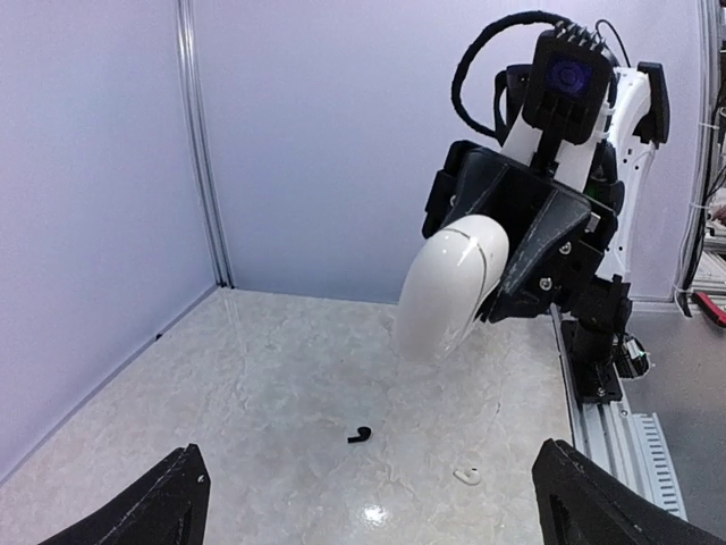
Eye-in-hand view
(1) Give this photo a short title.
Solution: Robot arm holding a glossy white object
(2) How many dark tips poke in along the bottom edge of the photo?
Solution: Two
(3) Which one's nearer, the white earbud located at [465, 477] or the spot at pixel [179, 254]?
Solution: The white earbud located at [465, 477]
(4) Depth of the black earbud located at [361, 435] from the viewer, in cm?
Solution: Approx. 46.0 cm
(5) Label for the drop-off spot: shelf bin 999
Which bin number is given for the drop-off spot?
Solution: Bin 999
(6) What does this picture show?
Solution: A black and white robot arm holds a smooth, rounded white object above a pale tabletop where a small black item and a small white item are lying.
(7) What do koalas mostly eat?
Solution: Koalas mostly eat eucalyptus leaves.
